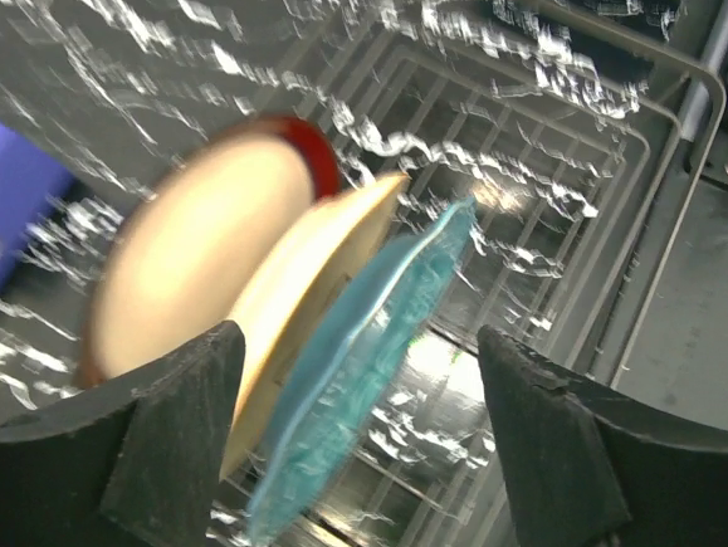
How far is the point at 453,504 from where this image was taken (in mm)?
346

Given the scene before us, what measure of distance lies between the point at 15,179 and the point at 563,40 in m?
0.481

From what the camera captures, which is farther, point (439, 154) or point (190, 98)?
point (190, 98)

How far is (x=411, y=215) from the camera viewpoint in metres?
0.407

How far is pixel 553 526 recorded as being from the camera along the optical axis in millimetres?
92

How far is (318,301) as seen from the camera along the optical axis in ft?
0.665

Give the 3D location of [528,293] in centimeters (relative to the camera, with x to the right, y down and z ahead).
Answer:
(13.0, 1.6, 38.4)

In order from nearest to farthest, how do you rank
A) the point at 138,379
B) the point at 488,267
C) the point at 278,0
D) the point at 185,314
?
the point at 138,379 → the point at 185,314 → the point at 488,267 → the point at 278,0

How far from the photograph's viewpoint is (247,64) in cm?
45.7

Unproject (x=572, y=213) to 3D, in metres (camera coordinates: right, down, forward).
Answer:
(0.172, -0.050, 0.400)

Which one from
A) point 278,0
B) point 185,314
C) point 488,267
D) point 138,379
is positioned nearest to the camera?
point 138,379

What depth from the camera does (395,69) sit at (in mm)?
447

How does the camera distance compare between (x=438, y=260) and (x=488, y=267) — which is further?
(x=488, y=267)

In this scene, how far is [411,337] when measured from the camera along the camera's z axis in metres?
0.376

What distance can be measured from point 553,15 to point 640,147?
153mm

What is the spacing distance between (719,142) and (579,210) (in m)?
0.135

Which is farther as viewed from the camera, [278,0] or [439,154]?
[278,0]

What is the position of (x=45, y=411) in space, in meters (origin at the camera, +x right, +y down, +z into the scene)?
(-0.053, 0.023, 0.081)

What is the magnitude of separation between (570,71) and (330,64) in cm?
21.8

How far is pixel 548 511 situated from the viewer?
0.094 metres

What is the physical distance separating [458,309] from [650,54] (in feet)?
0.983

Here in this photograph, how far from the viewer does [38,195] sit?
400 mm

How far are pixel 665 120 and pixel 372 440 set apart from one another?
1.207 ft
